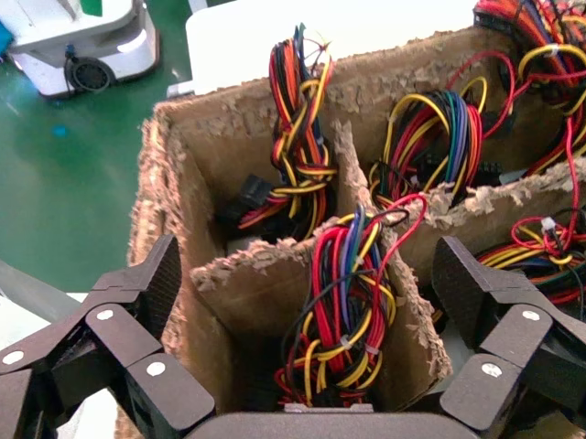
Q1. How far is the divided carton @ (274, 275) located from pixel (121, 242)?
A1. A string stretched from the divided carton @ (274, 275) to pixel (121, 242) would measure 1.318 m.

Q2. If I'm looking through this camera, how far away is the divided carton @ (274, 275)?
A2. Along the camera's viewing axis, the divided carton @ (274, 275) is 0.207 m out.

Q3. I'd like the distance from the camera to pixel (515, 43).
A3. Pixel (515, 43) has a depth from the camera of 0.221 m.

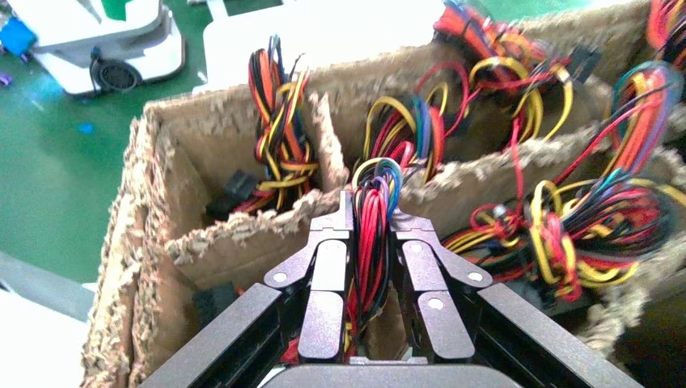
Q4. How far is pixel (301, 278) located from the divided cardboard box @ (202, 130)?
A4. A string stretched from pixel (301, 278) to the divided cardboard box @ (202, 130) would measure 0.178 m.

Q5. If I'm looking through this camera, how far away is pixel (301, 278)?
A5. Along the camera's viewing axis, pixel (301, 278) is 0.098 m out.

Q6. I'd like the distance from the camera to the divided cardboard box @ (202, 130).
A6. The divided cardboard box @ (202, 130) has a depth from the camera of 0.239 m.

